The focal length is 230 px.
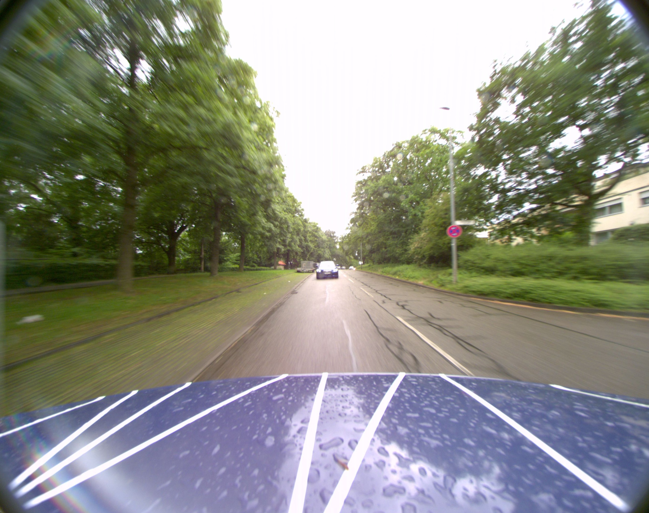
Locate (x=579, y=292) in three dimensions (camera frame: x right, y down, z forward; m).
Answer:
(7.92, 1.03, 7.11)

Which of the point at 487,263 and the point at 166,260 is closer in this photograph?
the point at 487,263

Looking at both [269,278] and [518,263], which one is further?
[269,278]

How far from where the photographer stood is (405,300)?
28.6 feet

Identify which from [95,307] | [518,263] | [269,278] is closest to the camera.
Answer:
[95,307]

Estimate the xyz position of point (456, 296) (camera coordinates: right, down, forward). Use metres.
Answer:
(5.45, 1.57, 9.51)

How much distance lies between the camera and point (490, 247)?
13948 millimetres

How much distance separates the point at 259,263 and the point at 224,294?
149 ft

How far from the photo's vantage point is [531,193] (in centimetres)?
1177

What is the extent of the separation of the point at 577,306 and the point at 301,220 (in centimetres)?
4085

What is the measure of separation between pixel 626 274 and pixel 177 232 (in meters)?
32.0

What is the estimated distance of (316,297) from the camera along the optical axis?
9.76 metres

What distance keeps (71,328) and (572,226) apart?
18.2 m

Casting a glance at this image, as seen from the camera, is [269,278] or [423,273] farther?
[269,278]

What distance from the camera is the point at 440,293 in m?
10.6

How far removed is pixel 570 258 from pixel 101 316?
48.8ft

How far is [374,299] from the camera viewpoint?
354 inches

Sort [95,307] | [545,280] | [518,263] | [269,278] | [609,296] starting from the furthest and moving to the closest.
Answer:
[269,278]
[518,263]
[545,280]
[609,296]
[95,307]

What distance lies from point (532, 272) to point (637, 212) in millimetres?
22716

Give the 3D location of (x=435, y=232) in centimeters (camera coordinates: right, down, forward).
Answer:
(766, -184, 1587)

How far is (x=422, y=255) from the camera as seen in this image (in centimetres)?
1857

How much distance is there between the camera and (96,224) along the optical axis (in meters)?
19.8

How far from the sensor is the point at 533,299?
7.39m
